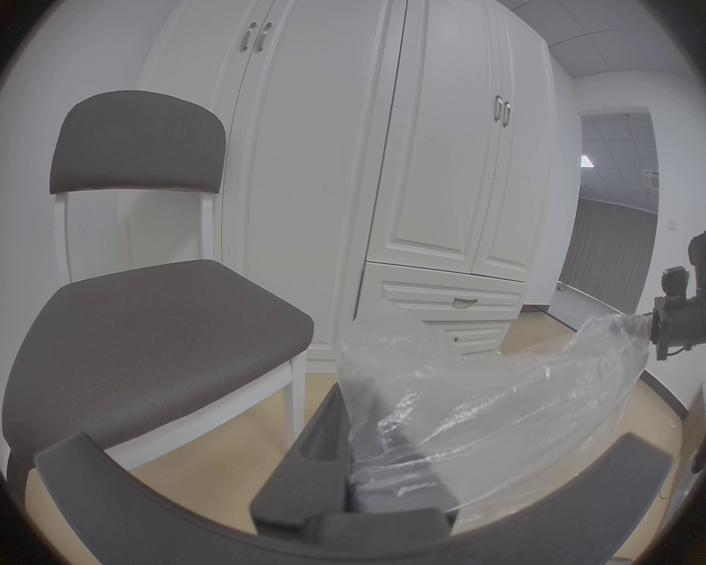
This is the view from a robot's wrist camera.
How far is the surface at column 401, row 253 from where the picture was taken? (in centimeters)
Approximately 57.4 centimeters.

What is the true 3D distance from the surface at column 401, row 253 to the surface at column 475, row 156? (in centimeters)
Approximately 40.3 centimeters.

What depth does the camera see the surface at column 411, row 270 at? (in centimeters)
Approximately 59.0 centimeters.

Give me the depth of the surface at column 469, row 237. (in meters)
Approximately 0.600 meters.

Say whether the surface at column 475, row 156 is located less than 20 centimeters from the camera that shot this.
No.

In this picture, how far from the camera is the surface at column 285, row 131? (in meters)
Approximately 0.401 meters.

